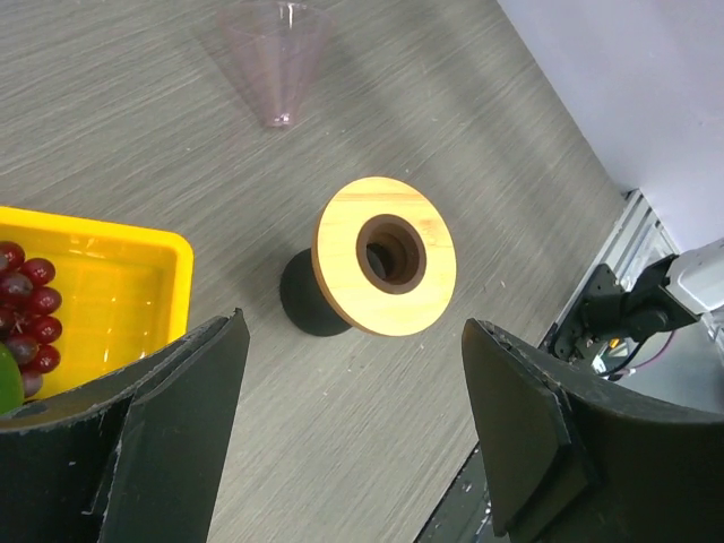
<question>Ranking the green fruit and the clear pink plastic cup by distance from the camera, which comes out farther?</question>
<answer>the clear pink plastic cup</answer>
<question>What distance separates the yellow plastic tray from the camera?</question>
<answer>36.3 cm</answer>
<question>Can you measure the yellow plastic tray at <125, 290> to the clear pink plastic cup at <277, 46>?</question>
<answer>31.0 cm</answer>
